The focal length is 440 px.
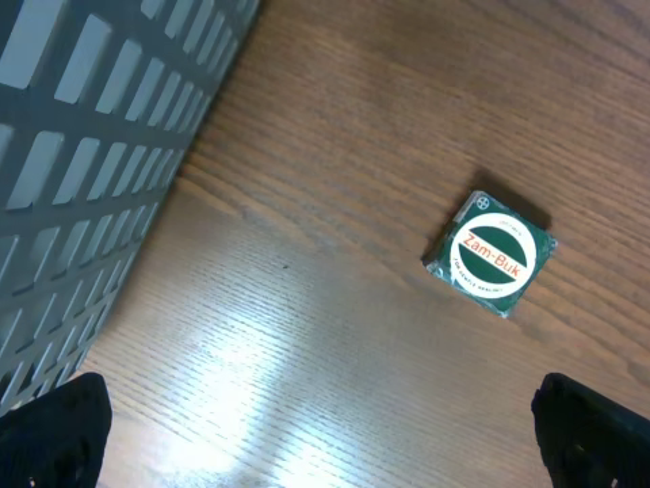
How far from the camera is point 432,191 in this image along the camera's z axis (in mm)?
314

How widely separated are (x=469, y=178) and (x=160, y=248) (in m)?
0.231

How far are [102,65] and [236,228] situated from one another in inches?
7.42

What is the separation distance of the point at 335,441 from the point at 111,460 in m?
0.182

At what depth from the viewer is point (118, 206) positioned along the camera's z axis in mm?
215

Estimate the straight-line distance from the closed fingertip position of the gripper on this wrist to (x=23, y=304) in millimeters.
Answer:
135

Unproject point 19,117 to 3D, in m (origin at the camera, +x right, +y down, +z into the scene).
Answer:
(-0.082, -0.034, 0.116)

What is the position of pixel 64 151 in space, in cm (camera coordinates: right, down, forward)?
(-8.6, -3.1, 14.2)

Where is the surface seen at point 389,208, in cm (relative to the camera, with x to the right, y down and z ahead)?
(4.6, -2.6, 31.7)

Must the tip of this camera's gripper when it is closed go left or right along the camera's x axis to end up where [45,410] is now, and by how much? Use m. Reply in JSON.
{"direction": "left", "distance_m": 0.048}

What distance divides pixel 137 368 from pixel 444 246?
0.818ft

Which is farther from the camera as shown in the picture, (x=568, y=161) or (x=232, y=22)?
(x=568, y=161)

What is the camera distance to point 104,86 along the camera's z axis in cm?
14.9

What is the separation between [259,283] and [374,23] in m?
0.201

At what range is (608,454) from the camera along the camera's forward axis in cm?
6.9

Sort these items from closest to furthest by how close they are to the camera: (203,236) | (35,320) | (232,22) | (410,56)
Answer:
(35,320), (232,22), (410,56), (203,236)

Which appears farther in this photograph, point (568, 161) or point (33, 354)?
point (568, 161)

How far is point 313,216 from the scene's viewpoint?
1.050ft

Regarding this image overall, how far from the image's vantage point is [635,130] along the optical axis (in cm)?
30.2

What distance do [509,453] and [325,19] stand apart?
0.344m

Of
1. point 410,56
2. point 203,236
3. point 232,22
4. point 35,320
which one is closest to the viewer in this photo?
point 35,320

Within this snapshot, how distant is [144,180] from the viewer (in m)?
0.232

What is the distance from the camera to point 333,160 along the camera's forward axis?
315 millimetres

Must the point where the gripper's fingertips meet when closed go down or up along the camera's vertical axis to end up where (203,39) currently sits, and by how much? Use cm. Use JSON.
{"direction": "up", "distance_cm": 13.6}

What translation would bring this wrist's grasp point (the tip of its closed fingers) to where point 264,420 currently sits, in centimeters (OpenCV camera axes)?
(-4.4, 10.3, 24.3)

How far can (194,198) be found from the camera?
32.3cm
